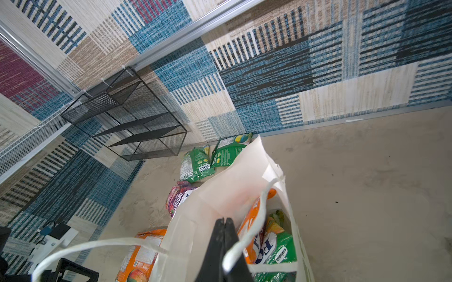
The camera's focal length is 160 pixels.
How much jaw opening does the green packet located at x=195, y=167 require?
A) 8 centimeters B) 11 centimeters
B)

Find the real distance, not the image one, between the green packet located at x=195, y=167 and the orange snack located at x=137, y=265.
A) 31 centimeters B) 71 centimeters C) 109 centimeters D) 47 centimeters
A)

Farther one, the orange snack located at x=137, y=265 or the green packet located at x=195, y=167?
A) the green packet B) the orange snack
A)

